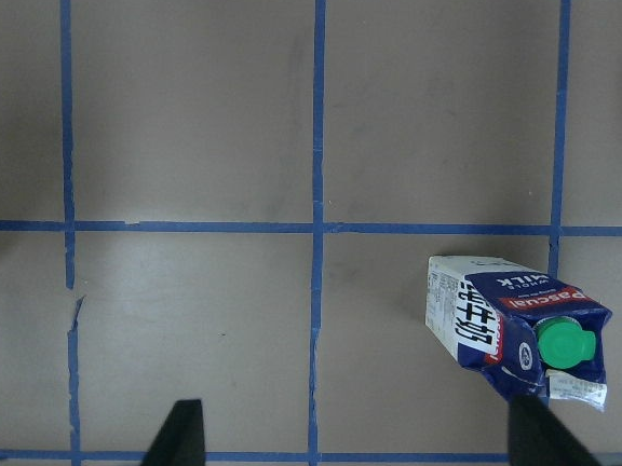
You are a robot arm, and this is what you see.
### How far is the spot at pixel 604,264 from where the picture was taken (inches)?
Close to 19.6 inches.

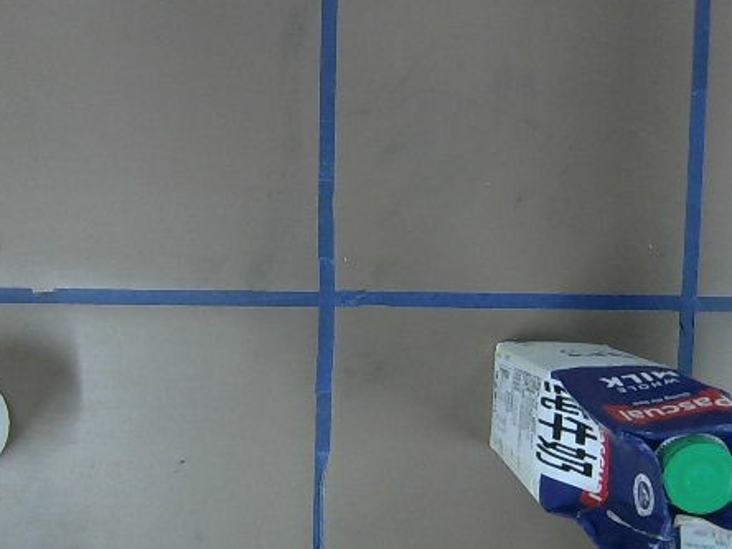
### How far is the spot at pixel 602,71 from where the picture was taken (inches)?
Close to 19.5 inches.

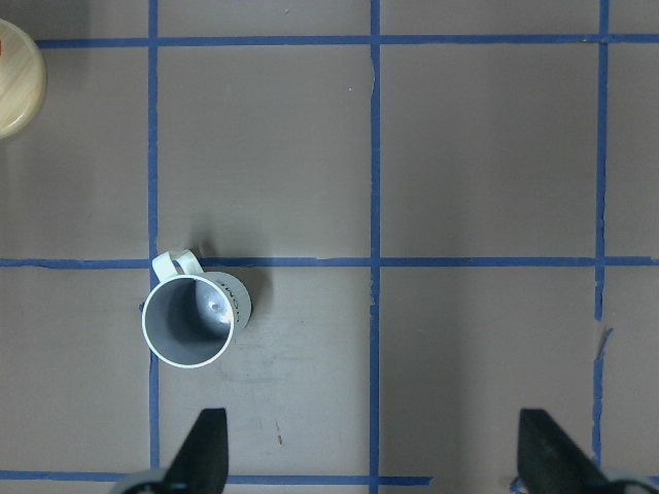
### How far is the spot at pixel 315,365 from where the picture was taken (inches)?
Close to 20.6 inches.

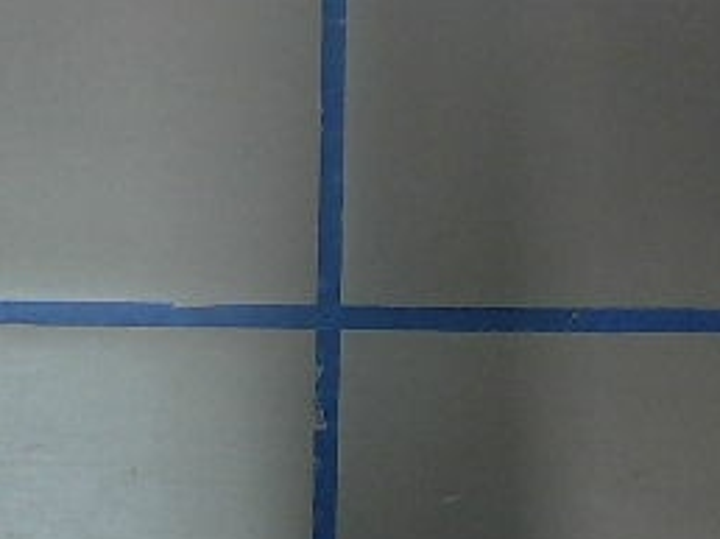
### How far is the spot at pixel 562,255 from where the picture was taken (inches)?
Close to 21.4 inches.

